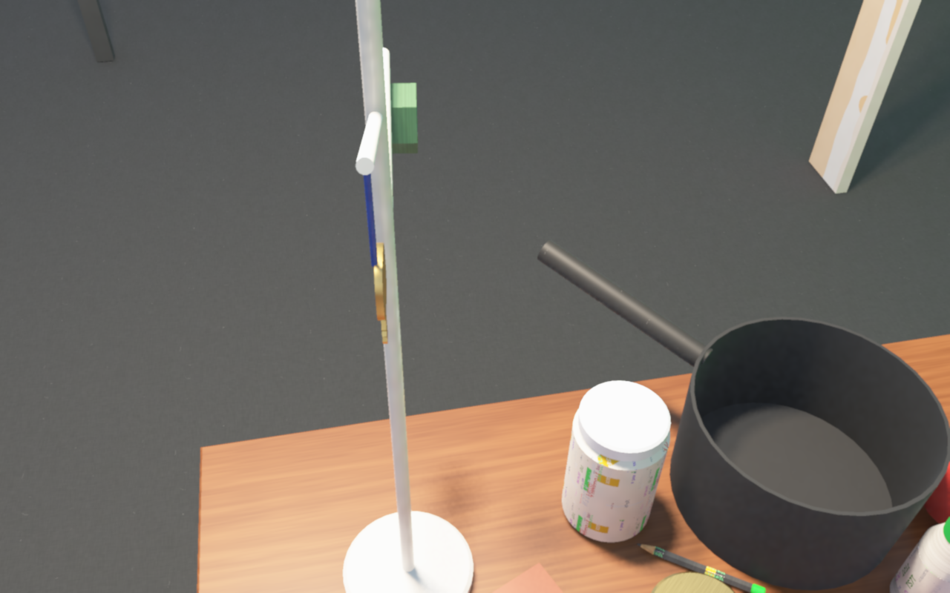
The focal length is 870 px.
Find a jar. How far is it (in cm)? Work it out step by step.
Position in the image: (615, 460)
Edges: (569, 450), (661, 473)
Span in pixels = √((661 − 569)² + (473 − 450)²) = 95 px
True span ≈ 7.2 cm
Depth = focal length × true span / span in pixels = 870 × 7.2 / 95 = 65.9 cm
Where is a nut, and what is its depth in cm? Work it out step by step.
Position in the image: (404, 118)
Edges: (403, 83), (404, 152)
Span in pixels = √((404 − 403)² + (152 − 83)²) = 69 px
True span ≈ 4.3 cm
Depth = focal length × true span / span in pixels = 870 × 4.3 / 69 = 54.2 cm
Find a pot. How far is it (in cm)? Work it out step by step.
Position in the image: (792, 439)
Edges: (692, 530), (755, 320)
Span in pixels = √((755 − 692)² + (530 − 320)²) = 219 px
True span ≈ 18.9 cm
Depth = focal length × true span / span in pixels = 870 × 18.9 / 219 = 75.1 cm
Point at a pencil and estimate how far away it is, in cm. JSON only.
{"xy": [703, 569], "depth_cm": 70.4}
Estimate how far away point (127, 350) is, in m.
1.835
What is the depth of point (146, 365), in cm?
180.8
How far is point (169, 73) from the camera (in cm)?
266.2
